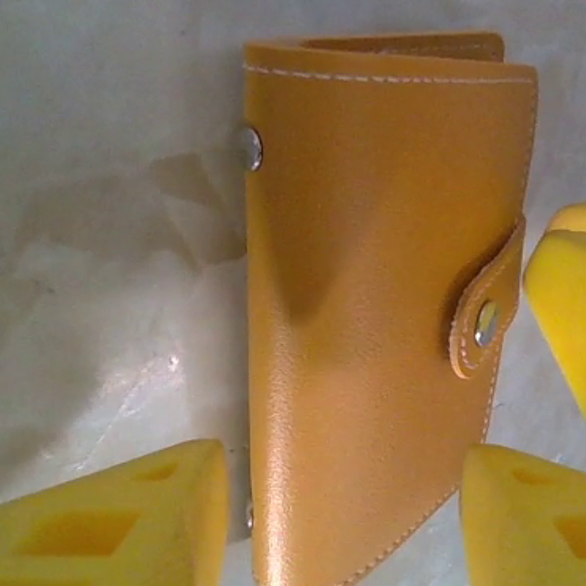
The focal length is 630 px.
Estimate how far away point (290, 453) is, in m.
0.111
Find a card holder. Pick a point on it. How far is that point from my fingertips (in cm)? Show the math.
Where the fingertips would meet: at (344, 473), depth: about 9.4 cm
Card holder: at (390, 144), depth: about 10.0 cm
Forward = object depth - fingertip depth = 10.0 - 9.4 = 0.6 cm
Right of the fingertips: about 0.7 cm
Down from the fingertips: about -5.0 cm
Straight-line distance = sqrt(forward^2 + right^2 + down^2) = sqrt(0.6^2 + 0.7^2 + (-5.0)^2) = 5.1 cm
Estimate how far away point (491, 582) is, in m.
0.077
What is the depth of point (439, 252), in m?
0.117
